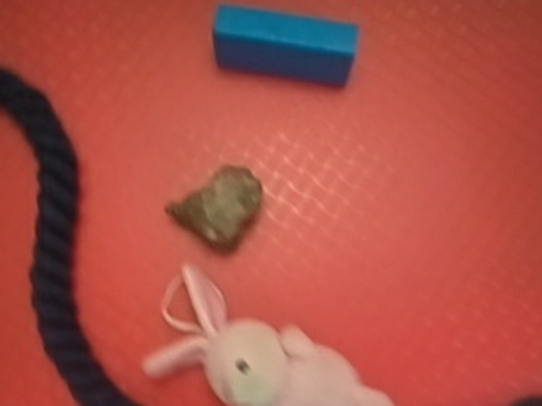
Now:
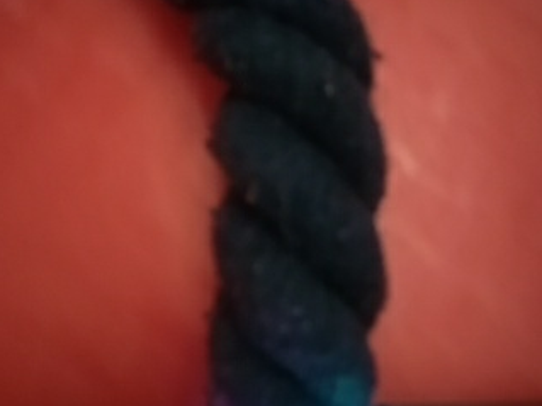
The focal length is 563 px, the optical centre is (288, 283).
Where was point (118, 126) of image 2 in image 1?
[1, 190]
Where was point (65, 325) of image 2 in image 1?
out of view
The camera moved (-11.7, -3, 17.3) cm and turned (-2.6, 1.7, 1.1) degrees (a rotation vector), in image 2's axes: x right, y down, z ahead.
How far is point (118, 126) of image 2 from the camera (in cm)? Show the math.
Same point in image 1: (1, 190)
Lens distortion: too large to triangulate
Estimated depth ≈ 7.3 cm
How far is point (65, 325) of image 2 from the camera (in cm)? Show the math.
Same point in image 1: out of view, so can't triangulate
Estimated depth ≈ 7.1 cm
